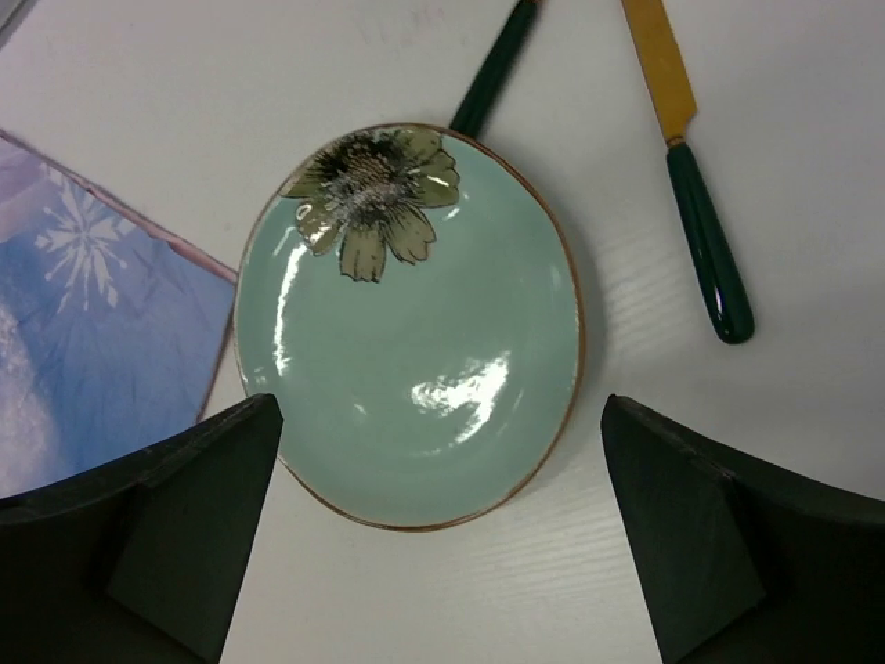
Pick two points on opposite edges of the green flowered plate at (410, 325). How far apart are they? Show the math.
Physical size ≈ 19.7 cm
Edges: (321, 149), (501, 503)
Size in pixels = √((501 − 321)² + (503 − 149)²) = 397 px
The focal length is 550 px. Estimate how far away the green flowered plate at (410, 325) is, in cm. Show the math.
Depth = focal length × physical size ÷ size in pixels = 550 × 19.7 ÷ 397 = 27.3 cm
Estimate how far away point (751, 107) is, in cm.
21.3
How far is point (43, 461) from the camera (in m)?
0.439
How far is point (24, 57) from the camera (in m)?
0.447
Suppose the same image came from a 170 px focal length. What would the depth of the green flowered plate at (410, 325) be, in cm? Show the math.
Depth = focal length × physical size ÷ size in pixels = 170 × 19.7 ÷ 397 = 8.4 cm
